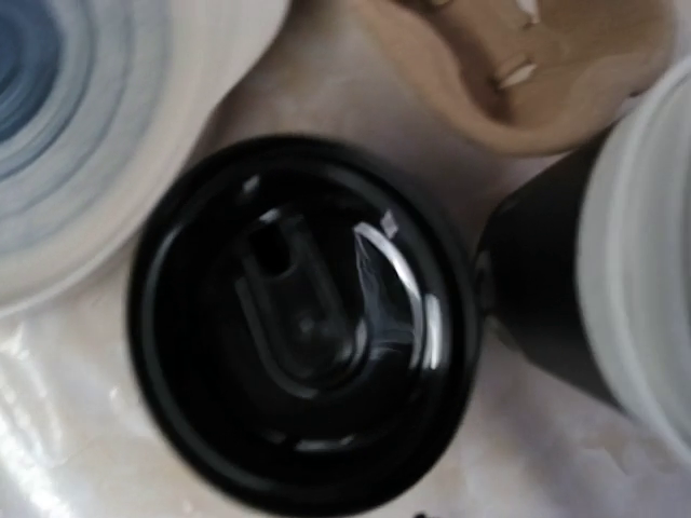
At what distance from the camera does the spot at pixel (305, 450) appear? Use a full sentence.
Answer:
From the viewpoint of this photo, the spot at pixel (305, 450) is 13.6 cm away.
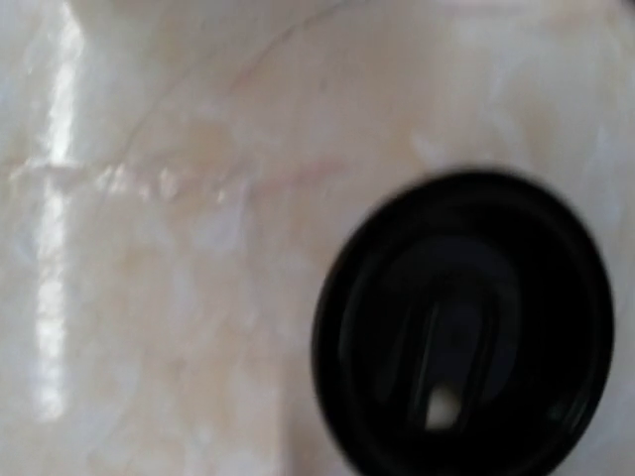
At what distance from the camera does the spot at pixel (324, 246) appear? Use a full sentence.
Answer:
From the viewpoint of this photo, the spot at pixel (324, 246) is 14.2 cm away.
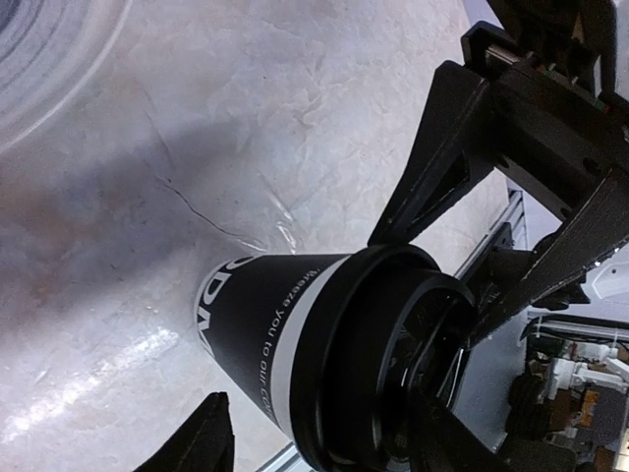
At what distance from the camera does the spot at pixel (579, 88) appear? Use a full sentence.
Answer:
From the viewpoint of this photo, the spot at pixel (579, 88) is 8.3 cm away.
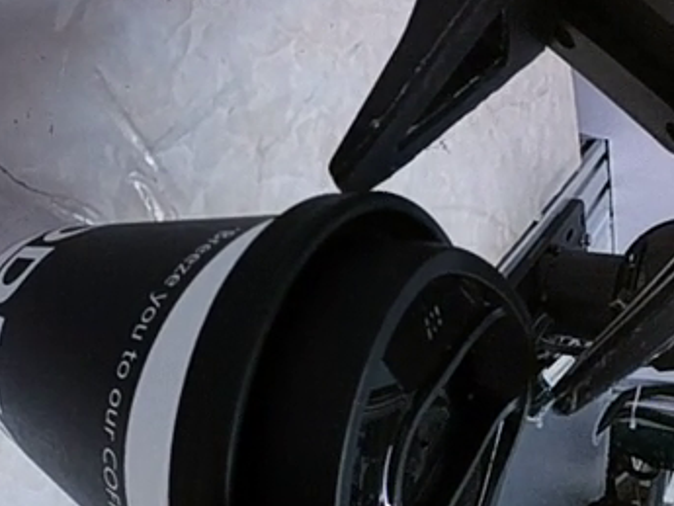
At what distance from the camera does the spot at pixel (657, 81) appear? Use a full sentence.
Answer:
From the viewpoint of this photo, the spot at pixel (657, 81) is 15.6 cm away.
